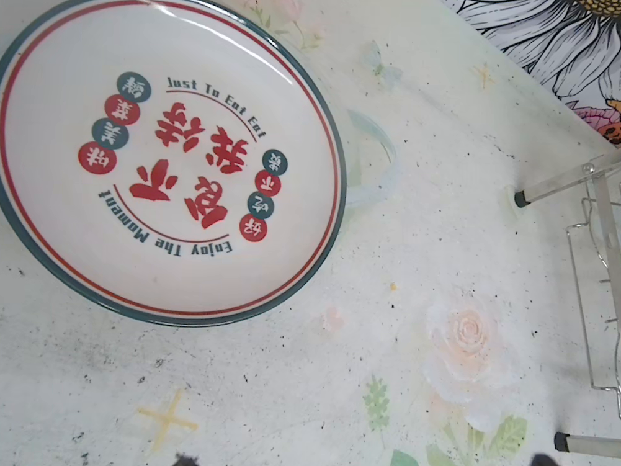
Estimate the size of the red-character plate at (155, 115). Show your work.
Physical size ≈ 19.8 cm
Opposite edges: (50, 270), (277, 43)
Size in the image = sqrt((277 - 50)^2 + (270 - 43)^2) = 321 px
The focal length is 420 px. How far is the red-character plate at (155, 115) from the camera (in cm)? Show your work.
Distance = focal length * physical size / size in the image = 420 * 19.8 / 321 = 25.9 cm
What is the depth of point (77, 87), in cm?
24.0
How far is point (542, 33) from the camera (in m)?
0.477
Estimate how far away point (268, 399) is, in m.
0.267
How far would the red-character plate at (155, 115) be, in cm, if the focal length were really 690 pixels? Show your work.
Distance = focal length * physical size / size in the image = 690 * 19.8 / 321 = 42.6 cm
